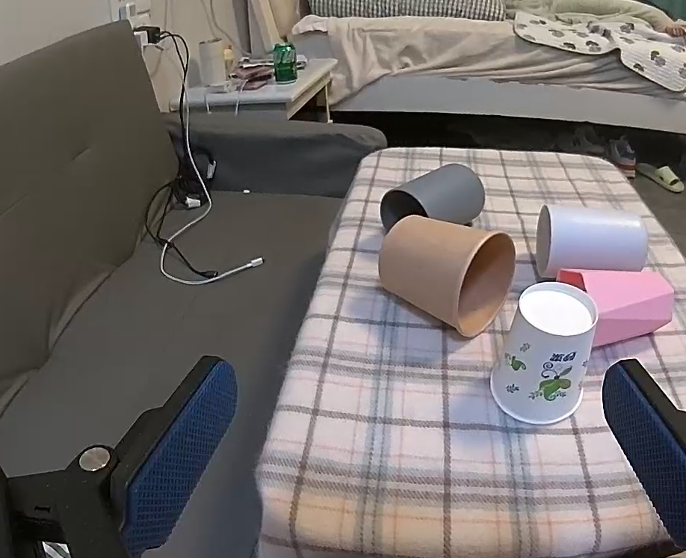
<question>distance camera the surface at (36,206)
1) 0.307 meters 2) 0.143 meters 3) 0.658 meters</question>
<answer>3</answer>
<question>What margin of depth does the surface at (433,117) have over the surface at (634,517)?
1) 1.743 meters 2) 3.447 meters</question>
<answer>1</answer>
<question>Depth comparison between the surface at (522,71) and the surface at (311,248): which is farther?
1) the surface at (311,248) 2) the surface at (522,71)</question>
<answer>2</answer>
<question>Please tell me the depth of the surface at (42,203) as seen from the camera.
1) 0.475 meters 2) 0.669 meters</question>
<answer>2</answer>
<question>In this picture, how far from the camera is the surface at (321,109)?
1) 2.225 meters 2) 1.566 meters</question>
<answer>2</answer>
